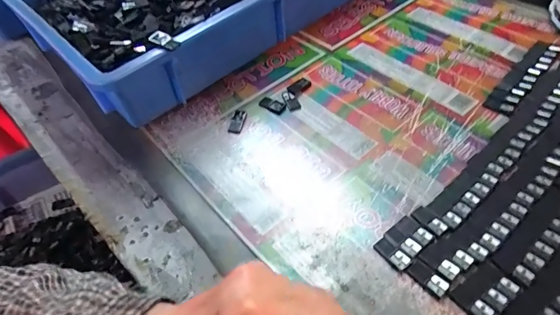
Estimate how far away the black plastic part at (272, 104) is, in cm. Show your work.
Edge pixels: (260, 100), (284, 110)
Actual size ≈ 2.7 cm
Size in the image = sqrt((284 - 260)^2 + (110 - 100)^2) = 26 px
Focal length ≈ 380 px
Depth = focal length * actual size / size in the image = 380 * 2.7 / 26 = 39.5 cm
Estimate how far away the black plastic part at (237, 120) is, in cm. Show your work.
Edge pixels: (241, 110), (233, 133)
Actual size ≈ 2.6 cm
Size in the image = sqrt((241 - 233)^2 + (133 - 110)^2) = 24 px
Depth = focal length * actual size / size in the image = 380 * 2.6 / 24 = 41.2 cm
